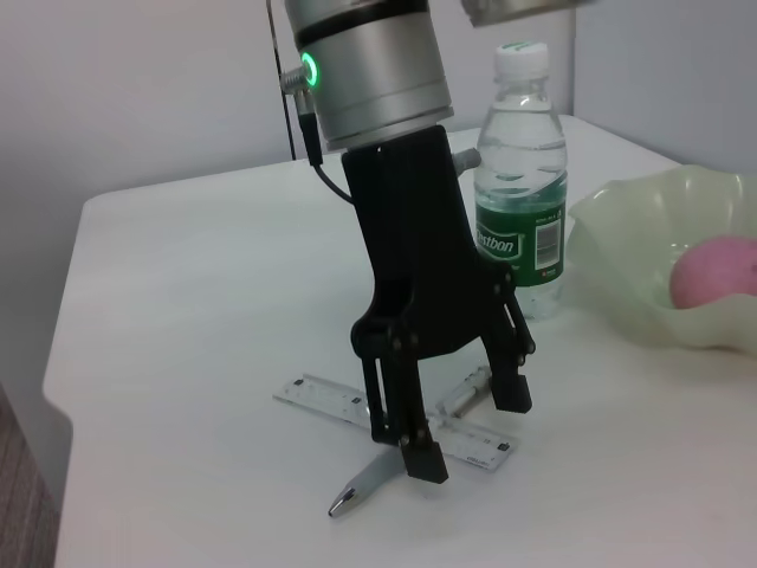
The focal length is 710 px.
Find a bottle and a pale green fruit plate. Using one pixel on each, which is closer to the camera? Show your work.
Bottle: pixel (522, 176), depth ≈ 44.3 cm
Pale green fruit plate: pixel (634, 227), depth ≈ 53.1 cm
Comparison: 44.3 < 53.1
Closer to the camera: bottle
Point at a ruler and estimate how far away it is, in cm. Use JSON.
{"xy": [485, 449], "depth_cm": 38.2}
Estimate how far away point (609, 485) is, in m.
0.35
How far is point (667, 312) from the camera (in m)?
0.41
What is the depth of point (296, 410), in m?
0.43
